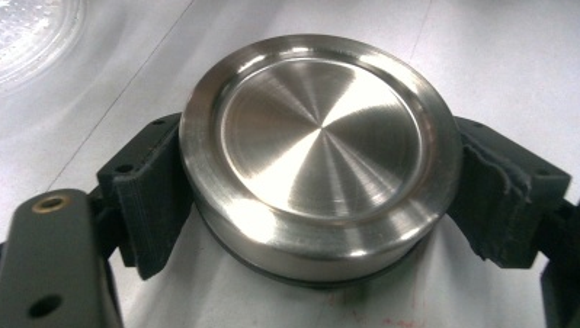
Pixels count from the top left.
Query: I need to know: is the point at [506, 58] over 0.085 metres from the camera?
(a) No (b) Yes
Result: (b)
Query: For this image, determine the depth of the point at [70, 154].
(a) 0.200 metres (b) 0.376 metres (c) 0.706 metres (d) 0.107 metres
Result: (d)
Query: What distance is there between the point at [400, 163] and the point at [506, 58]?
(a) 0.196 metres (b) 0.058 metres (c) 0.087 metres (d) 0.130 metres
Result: (c)
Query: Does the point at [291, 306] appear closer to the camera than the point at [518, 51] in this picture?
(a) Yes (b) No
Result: (a)
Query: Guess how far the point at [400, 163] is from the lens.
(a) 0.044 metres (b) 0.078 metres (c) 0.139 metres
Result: (b)
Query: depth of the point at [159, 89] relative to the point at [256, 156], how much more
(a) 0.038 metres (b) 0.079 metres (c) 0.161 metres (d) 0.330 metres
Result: (a)
